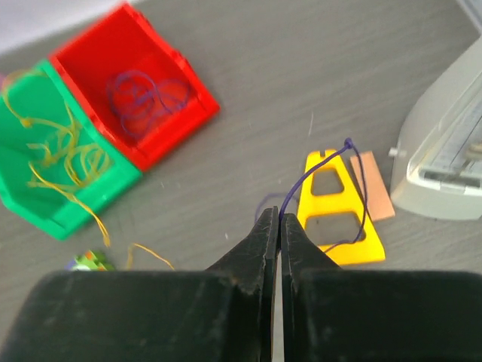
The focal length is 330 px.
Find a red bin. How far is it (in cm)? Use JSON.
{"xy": [120, 49], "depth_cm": 43.3}
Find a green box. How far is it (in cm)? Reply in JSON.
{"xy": [38, 93], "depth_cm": 40.2}
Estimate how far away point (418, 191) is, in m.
0.301
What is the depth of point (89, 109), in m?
0.357
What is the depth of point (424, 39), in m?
0.409
